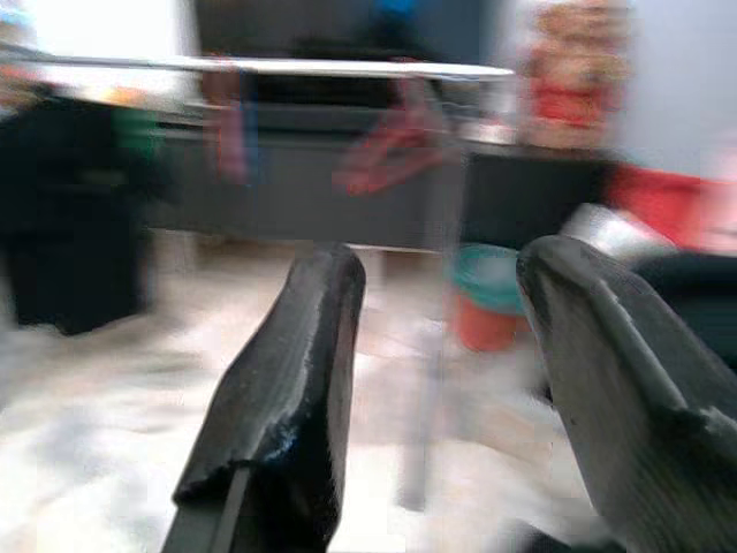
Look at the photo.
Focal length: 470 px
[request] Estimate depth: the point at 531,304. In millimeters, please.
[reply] 98 millimeters.
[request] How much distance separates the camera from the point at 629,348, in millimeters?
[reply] 63 millimeters.
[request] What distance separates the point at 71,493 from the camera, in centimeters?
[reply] 93.8 centimeters.
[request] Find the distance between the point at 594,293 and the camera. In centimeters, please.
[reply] 7.1 centimeters.
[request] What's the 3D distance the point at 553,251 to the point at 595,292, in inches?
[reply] 0.7 inches.
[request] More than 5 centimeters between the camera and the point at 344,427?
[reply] Yes.
